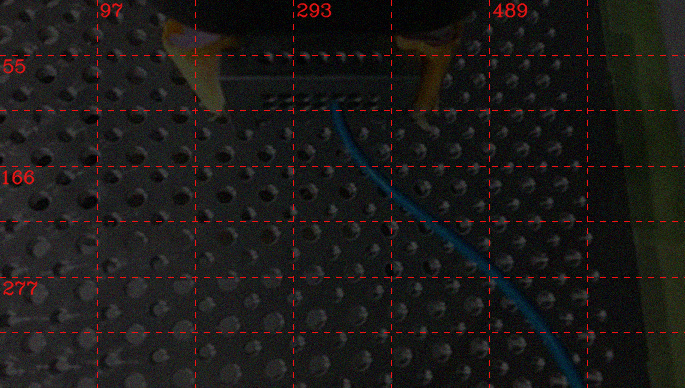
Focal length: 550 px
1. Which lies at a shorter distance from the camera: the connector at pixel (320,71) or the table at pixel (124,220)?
The connector, I think.
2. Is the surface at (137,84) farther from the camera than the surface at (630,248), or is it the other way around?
The surface at (630,248), I'd say.
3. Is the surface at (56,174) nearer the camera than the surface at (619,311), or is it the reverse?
The surface at (56,174) is closer to the camera.
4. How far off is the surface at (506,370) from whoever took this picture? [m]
Maybe 0.278 m.
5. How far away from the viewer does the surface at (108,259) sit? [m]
0.247 m or so.
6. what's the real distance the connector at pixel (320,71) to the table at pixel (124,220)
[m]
About 0.170 m.
